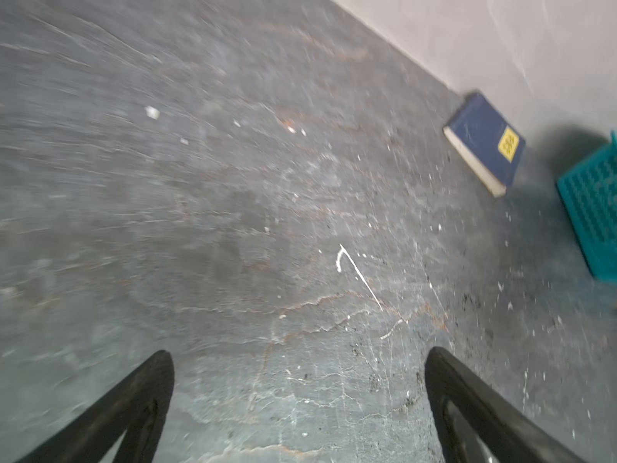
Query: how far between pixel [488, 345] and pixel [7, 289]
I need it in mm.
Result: 416 millimeters.
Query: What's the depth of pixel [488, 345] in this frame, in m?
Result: 0.304 meters.
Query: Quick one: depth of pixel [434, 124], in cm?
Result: 40.4 centimeters.
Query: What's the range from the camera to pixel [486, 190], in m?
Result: 0.411 meters.
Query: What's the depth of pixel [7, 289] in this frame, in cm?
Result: 14.3 centimeters.
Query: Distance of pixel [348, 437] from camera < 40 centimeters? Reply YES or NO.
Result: YES.
